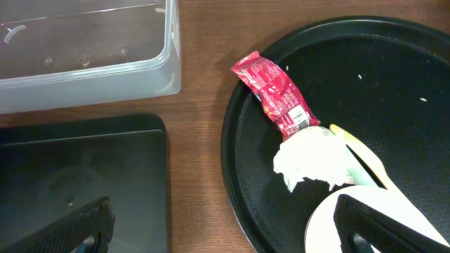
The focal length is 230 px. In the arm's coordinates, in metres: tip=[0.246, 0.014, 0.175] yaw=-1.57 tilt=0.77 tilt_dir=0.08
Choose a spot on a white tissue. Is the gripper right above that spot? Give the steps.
White tissue: at (310, 157)
Going straight down, the gripper lands at: (235, 203)
Error right in the picture ≈ 0.082 m
Error up in the picture ≈ 0.048 m
Picture right, in the arm's axes = (cos(yaw), sin(yaw)) = (cos(-1.57), sin(-1.57)) = (0.001, -1.000)
Picture up, in the arm's axes = (-sin(yaw), cos(yaw)) = (1.000, 0.001)
Move = error right × picture right + error up × picture up = 0.082 × (0.001, -1.000) + 0.048 × (1.000, 0.001) = (0.048, -0.082) m
Goal = tip + move = (0.246, 0.014) + (0.048, -0.082) = (0.294, -0.068) m
Distance to move = √(0.048² + (-0.082)²) = 0.095 m
Lined up (within 0.02 m)? 0.095 ≥ 0.02, so no
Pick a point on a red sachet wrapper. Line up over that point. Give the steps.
Red sachet wrapper: at (260, 73)
Going straight down, the gripper lands at: (235, 203)
Error right in the picture ≈ 0.031 m
Error up in the picture ≈ 0.150 m
Picture right, in the arm's axes = (cos(yaw), sin(yaw)) = (cos(-1.57), sin(-1.57)) = (0.001, -1.000)
Picture up, in the arm's axes = (-sin(yaw), cos(yaw)) = (1.000, 0.001)
Move = error right × picture right + error up × picture up = 0.031 × (0.001, -1.000) + 0.150 × (1.000, 0.001) = (0.150, -0.031) m
Goal = tip + move = (0.246, 0.014) + (0.150, -0.031) = (0.396, -0.017) m
Distance to move = √(0.150² + (-0.031)²) = 0.153 m
Lined up before the move (within 0.02 m)? 0.153 ≥ 0.02, so no
